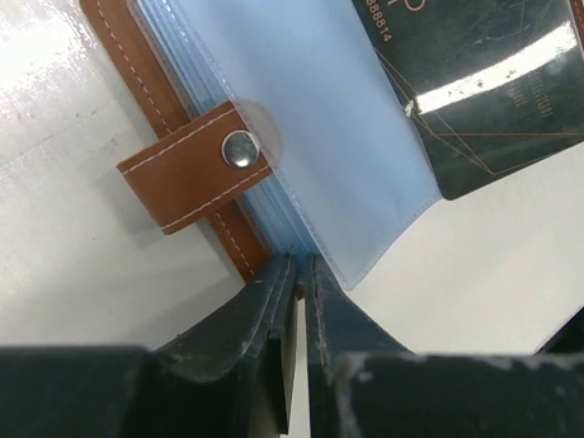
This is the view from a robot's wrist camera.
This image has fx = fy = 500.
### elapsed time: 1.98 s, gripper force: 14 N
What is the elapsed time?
1.98 s

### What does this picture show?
A dark gripper is at the edge of a brown card holder with clear bluish sleeves, next to a dark card on a pale surface.

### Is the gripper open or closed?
The gripper is nearly closed, with only a narrow gap between its fingers.

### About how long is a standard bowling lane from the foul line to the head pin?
It is about 60 feet, or roughly 18.3 metres, long.

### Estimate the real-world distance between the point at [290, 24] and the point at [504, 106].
68 millimetres

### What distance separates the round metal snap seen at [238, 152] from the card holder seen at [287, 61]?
27 millimetres

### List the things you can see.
card holder, dark card, gripper fingers, pale surface

